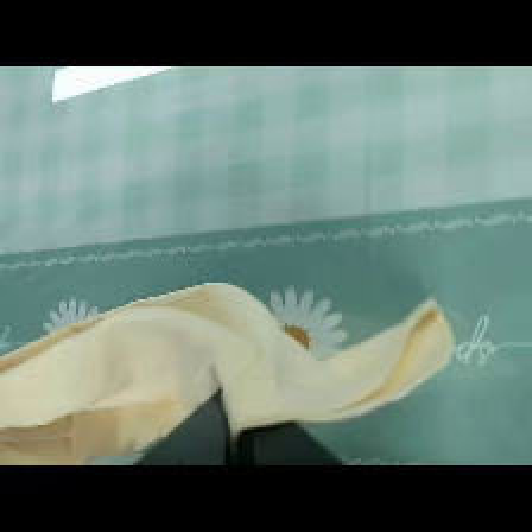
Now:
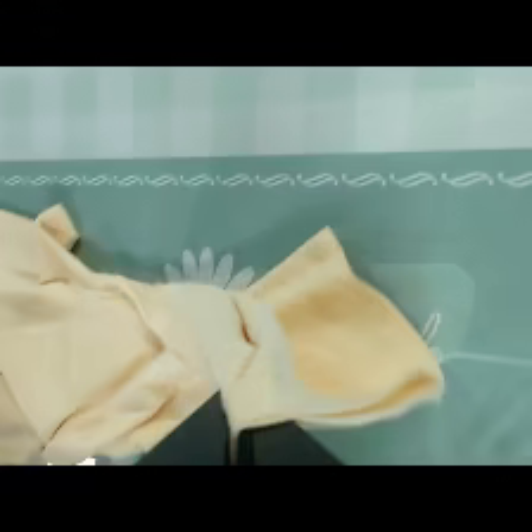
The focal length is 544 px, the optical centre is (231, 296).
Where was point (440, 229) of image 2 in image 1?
[477, 254]
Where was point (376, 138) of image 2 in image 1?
[420, 193]
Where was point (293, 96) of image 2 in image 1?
[354, 169]
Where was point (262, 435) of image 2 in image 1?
on the gripper
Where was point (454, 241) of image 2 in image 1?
[489, 261]
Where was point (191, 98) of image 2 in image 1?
[273, 177]
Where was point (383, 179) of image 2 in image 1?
[428, 221]
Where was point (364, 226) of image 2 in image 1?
[416, 257]
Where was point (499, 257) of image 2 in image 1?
[526, 270]
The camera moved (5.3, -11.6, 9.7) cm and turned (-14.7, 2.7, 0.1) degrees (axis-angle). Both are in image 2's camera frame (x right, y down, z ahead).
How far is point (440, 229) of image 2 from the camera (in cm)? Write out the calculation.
Same point in image 1: (477, 254)
Lens distortion: small
Without the rotation = (477, 254) rotated by (14.7, -2.7, -0.1) degrees = (459, 109)
Disparity in y = 109 − 229 = -120 px
Pixels from centre = 109 − 296 = -187 px
Depth = (focal length × move down − pixels from centre × move ahead) ÷ disparity = (544 × (-11.6) − (-187) × 9.7) ÷ (-120) = (-6310.4 − (-1813.9)) ÷ (-120) = -4496.5 ÷ (-120) = 37.5 cm
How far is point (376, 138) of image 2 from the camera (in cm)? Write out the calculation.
Same point in image 1: (420, 193)
Lens distortion: small
Without the rotation = (420, 193) rotated by (14.7, -2.7, -0.1) degrees = (406, 40)
Disparity in y = 40 − 138 = -98 px
Pixels from centre = 40 − 296 = -256 px
Depth = (focal length × move down − pixels from centre × move ahead) ÷ disparity = (544 × (-11.6) − (-256) × 9.7) ÷ (-98) = (-6310.4 − (-2483.2)) ÷ (-98) = -3827.2 ÷ (-98) = 39.1 cm
